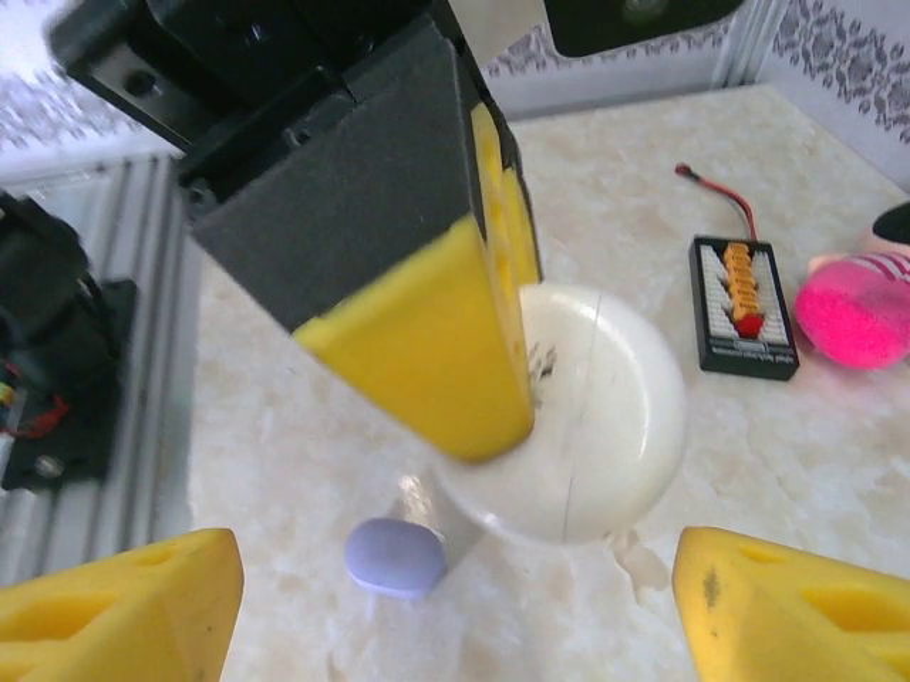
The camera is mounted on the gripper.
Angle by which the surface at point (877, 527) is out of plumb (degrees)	90 degrees
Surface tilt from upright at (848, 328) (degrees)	19 degrees
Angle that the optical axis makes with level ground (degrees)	50 degrees
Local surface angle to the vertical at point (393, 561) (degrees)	84 degrees
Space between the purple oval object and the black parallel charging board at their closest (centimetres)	24.0 centimeters
